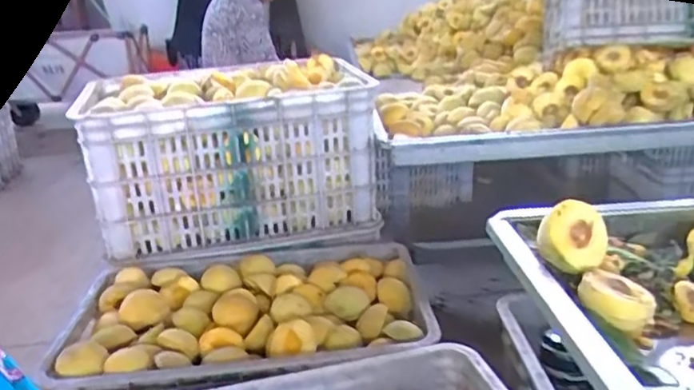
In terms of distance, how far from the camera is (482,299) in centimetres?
144.9

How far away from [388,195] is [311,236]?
0.369 metres

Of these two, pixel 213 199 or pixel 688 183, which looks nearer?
pixel 213 199

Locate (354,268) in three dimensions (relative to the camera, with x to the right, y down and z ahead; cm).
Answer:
(1.3, 12.3, 105.5)

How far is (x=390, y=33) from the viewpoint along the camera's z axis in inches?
111.14

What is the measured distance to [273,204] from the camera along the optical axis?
1.173 meters

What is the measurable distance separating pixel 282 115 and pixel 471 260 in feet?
1.862

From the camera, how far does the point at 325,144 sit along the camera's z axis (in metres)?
1.162

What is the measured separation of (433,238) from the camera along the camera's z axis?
149.2 centimetres

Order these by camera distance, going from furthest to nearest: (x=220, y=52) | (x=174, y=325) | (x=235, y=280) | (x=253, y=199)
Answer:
(x=220, y=52) > (x=253, y=199) > (x=235, y=280) > (x=174, y=325)

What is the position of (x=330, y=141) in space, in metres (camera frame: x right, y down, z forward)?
(-0.030, -0.097, 1.164)

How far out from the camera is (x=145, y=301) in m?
0.972

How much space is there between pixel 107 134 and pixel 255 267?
12.87 inches

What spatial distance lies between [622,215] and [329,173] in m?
0.565

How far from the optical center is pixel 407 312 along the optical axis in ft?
3.148

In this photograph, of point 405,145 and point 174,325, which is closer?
point 174,325

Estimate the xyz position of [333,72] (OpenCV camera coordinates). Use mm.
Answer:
(-27, -255, 1322)

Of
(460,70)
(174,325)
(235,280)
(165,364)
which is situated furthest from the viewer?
(460,70)

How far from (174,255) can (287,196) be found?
0.748 ft

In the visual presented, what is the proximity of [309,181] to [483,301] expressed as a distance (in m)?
0.539

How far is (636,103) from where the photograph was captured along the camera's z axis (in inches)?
51.17

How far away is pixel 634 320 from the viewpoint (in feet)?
1.849

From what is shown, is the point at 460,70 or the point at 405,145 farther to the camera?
the point at 460,70
